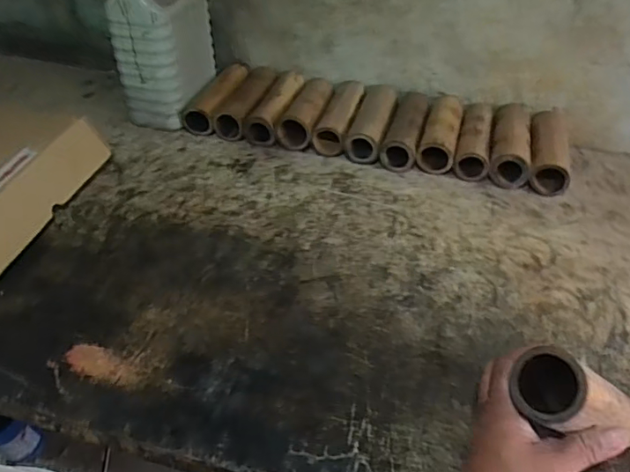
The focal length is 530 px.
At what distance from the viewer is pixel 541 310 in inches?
24.75

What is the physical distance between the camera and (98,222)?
2.462ft

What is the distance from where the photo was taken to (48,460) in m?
1.04

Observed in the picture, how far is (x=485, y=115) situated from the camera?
883mm

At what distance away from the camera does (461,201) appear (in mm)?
781

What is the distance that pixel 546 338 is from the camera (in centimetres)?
59.9

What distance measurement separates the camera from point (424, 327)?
61.2 cm

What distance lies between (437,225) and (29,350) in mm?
528

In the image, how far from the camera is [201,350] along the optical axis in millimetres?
590

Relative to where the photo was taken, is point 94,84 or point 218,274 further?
point 94,84

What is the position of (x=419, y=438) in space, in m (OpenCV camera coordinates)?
(0.101, 0.194, 0.516)

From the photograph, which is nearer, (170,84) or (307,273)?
(307,273)

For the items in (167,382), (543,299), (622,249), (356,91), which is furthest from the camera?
(356,91)

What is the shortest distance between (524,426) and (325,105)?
631mm

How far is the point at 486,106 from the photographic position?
91.8 centimetres

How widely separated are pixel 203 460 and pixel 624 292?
1.702 feet

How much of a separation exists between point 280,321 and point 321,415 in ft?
0.41

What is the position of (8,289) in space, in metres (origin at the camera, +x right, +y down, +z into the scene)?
(-0.383, 0.067, 0.663)

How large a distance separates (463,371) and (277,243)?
0.29 m

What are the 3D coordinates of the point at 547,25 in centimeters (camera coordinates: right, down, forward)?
(34.8, -31.6, 80.6)

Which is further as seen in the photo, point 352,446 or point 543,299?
point 543,299

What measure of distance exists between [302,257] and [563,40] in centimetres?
52.3

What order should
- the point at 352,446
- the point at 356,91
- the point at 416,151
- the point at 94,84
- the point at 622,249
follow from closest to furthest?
the point at 352,446, the point at 622,249, the point at 416,151, the point at 356,91, the point at 94,84
